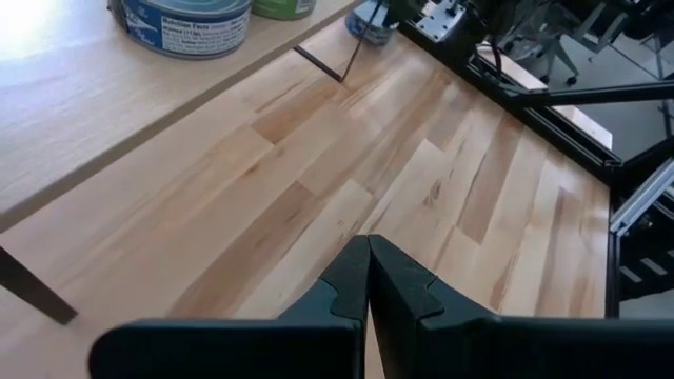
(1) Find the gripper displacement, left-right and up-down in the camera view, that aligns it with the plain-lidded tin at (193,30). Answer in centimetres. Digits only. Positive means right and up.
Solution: (-9.6, 7.7)
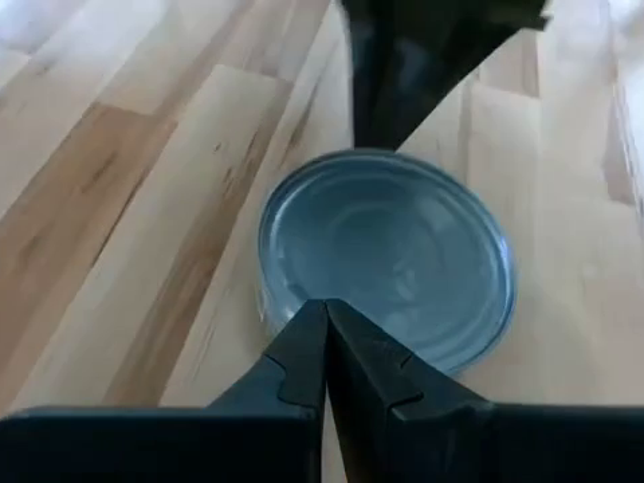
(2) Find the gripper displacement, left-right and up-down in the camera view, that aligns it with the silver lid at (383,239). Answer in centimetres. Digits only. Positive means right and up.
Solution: (2.1, 0.7)
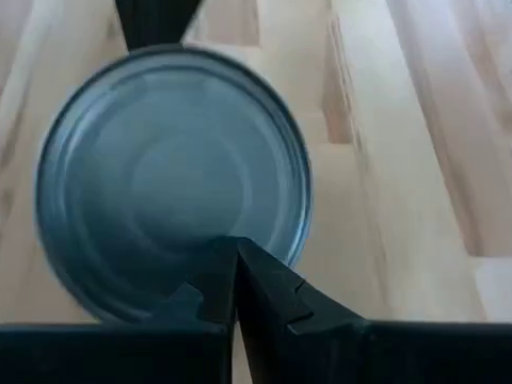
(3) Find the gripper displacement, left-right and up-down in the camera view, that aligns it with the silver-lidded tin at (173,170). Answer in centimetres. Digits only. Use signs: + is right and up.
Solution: (-1.9, 2.7)
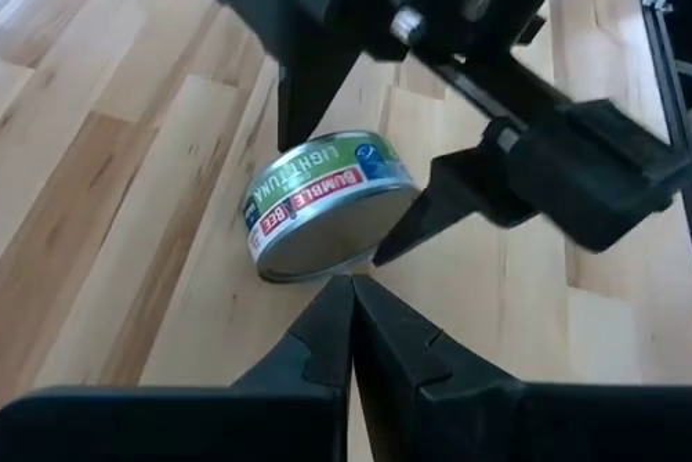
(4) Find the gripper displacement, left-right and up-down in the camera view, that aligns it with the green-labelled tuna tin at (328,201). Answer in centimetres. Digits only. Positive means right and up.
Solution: (-0.5, 0.2)
